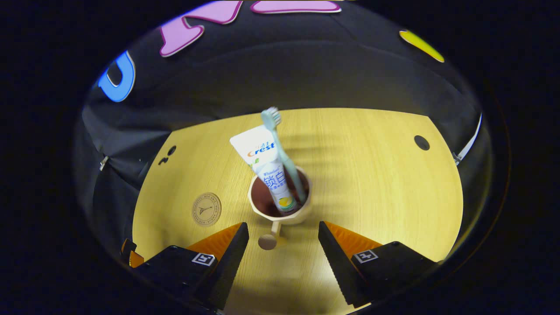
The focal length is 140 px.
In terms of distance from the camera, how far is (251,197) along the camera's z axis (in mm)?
162

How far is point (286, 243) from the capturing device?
198mm

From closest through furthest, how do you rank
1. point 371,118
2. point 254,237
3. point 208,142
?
1. point 254,237
2. point 371,118
3. point 208,142

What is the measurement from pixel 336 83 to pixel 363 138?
0.509 ft

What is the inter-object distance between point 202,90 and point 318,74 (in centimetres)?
28.9

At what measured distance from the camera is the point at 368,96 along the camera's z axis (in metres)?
0.266

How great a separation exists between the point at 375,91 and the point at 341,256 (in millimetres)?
375

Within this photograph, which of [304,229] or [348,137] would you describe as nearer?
[304,229]

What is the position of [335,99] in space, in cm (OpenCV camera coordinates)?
(14.0, -17.8, 30.8)

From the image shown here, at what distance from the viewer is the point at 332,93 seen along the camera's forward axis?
288 mm

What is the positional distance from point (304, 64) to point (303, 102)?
0.414ft

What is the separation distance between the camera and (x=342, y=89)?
0.267 meters

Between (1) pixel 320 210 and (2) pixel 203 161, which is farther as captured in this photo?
(2) pixel 203 161

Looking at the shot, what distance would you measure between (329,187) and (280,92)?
0.872ft

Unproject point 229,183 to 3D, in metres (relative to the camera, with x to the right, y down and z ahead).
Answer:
(-0.114, 0.056, 0.296)

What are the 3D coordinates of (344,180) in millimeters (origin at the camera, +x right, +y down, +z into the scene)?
(117, 39, 238)

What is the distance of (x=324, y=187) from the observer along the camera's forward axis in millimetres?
240

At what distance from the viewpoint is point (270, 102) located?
34.4cm

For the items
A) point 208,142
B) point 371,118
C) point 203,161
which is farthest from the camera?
point 208,142

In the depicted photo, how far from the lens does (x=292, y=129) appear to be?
34.3 centimetres

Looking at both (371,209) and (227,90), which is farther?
(227,90)

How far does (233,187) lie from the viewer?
0.287 m

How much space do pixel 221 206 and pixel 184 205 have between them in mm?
126
